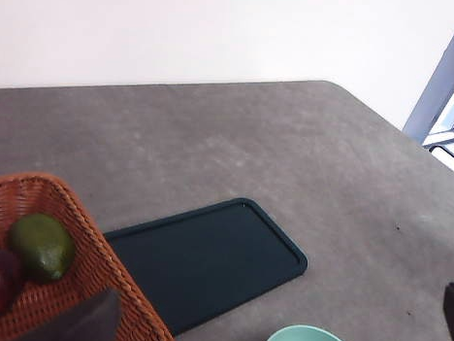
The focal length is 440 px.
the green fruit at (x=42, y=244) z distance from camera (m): 0.44
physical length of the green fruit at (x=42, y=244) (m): 0.07
